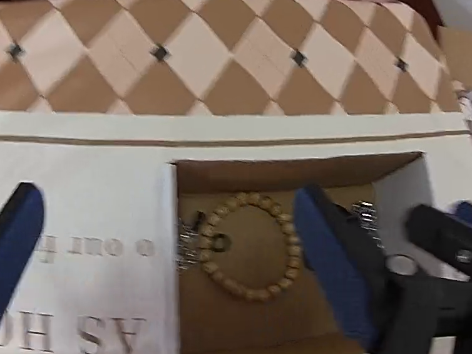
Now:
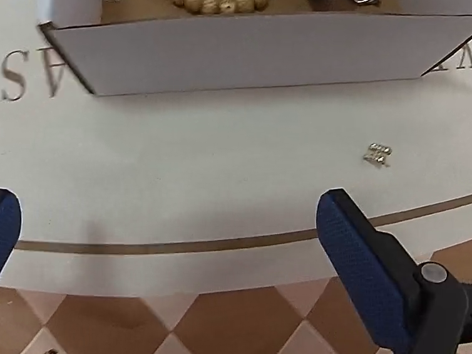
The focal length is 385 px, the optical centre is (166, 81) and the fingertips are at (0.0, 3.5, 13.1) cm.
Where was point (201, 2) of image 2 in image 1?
[245, 292]
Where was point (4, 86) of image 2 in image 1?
[81, 344]
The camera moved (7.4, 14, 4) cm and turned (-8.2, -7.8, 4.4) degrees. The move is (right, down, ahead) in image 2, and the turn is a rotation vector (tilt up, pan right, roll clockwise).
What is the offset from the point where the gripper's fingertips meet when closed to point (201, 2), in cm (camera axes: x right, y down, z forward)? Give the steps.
In image 1: (245, 292)
Lens distortion: too large to triangulate
Depth by eye ≈ 19.1 cm
Right of the camera = (x − centre x) × depth ÷ focal length = (201 − 166) × 19.1 ÷ 385 = 1.7 cm
Down from the camera = (y − centre y) × depth ÷ focal length = (2 − 81) × 19.1 ÷ 385 = -3.9 cm
From the fingertips = (right, down, depth) − fingertips = (1.7, -3.9, 19.1) − (0.0, 3.5, 13.1) = (1.7, -7.4, 6.0) cm
Between the fingers? no
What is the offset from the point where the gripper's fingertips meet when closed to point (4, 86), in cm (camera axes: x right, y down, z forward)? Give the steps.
In image 1: (81, 344)
Lens distortion: too large to triangulate
Depth by eye ≈ 19.1 cm
Right of the camera ≈ -8.6 cm
Down from the camera ≈ 0.3 cm
From the fingertips = (right, down, depth) − fingertips = (-8.6, 0.3, 19.1) − (0.0, 3.5, 13.1) = (-8.6, -3.2, 6.0) cm
Between the fingers? no
